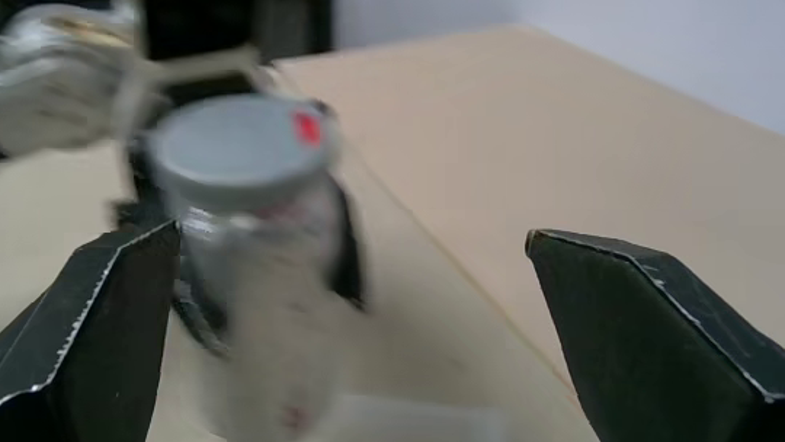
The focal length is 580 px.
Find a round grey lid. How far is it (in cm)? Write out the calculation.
Pixel: (227, 153)
Edge pixels: (154, 168), (331, 136)
Size in pixels = √((331 − 154)² + (168 − 136)²) = 180 px
Actual size ≈ 4.7 cm
Depth = focal length × actual size / size in pixels = 580 × 4.7 / 180 = 15.1 cm
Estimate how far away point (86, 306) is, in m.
0.066
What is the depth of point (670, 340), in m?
0.067
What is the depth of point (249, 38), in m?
0.202
